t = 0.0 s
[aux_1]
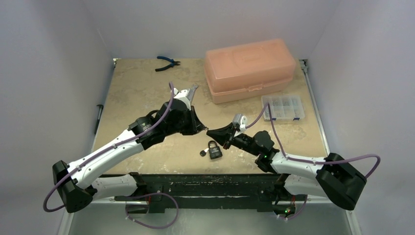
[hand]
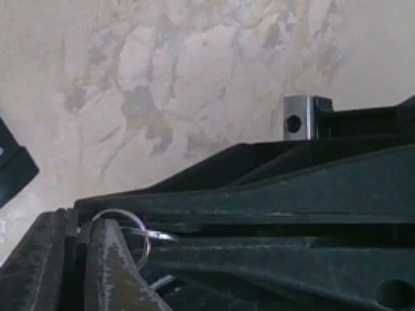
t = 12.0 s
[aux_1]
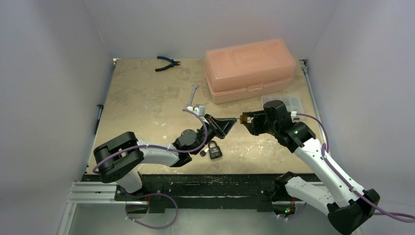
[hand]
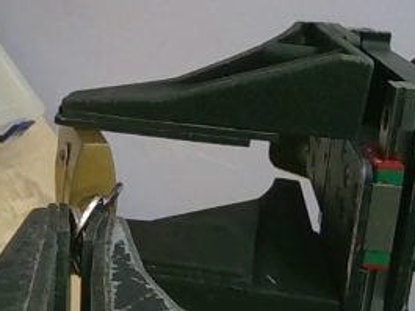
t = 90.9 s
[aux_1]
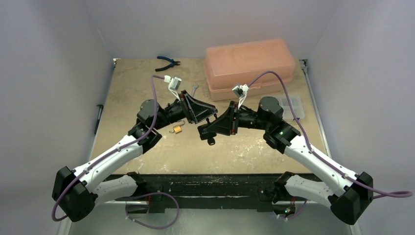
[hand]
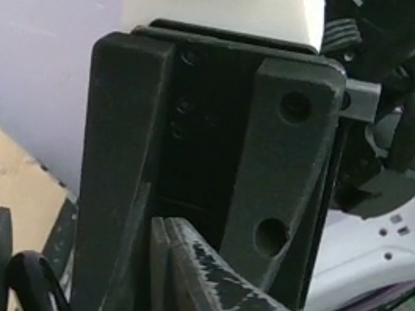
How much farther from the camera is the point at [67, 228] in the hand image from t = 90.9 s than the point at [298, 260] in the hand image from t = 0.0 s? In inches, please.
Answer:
22.0 inches
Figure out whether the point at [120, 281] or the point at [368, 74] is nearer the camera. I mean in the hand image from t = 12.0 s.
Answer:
the point at [120, 281]
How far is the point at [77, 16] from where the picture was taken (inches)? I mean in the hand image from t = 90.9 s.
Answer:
~28.5 inches
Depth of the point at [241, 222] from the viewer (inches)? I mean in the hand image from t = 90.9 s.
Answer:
~6.8 inches
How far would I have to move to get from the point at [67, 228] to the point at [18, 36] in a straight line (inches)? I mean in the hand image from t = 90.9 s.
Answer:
~8.8 inches
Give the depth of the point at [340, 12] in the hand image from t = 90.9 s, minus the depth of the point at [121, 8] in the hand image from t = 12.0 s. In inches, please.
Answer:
-15.9 inches
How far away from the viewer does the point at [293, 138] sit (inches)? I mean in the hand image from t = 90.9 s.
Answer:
~6.8 inches
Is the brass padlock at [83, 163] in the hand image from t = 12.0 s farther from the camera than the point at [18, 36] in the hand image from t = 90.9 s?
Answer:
nope
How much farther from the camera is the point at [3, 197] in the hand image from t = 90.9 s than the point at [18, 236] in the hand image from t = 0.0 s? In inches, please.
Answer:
12.0 inches
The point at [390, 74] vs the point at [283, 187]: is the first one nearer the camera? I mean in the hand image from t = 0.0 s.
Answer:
nope
